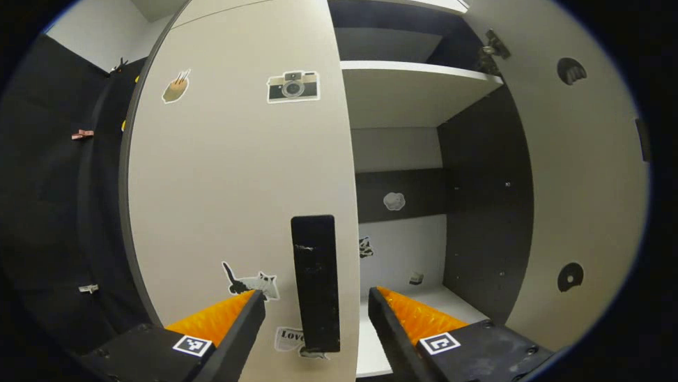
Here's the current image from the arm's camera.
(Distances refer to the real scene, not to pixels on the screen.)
How much is the distance from pixel 198,250 to pixel 326,242? About 13.4 cm.
camera to pixel 378,133 distance pls About 52.9 cm.
How far off is pixel 378,133 from pixel 444,268? About 43.3 cm.
which one closer to camera, pixel 240,344 or pixel 329,225? Pixel 240,344.
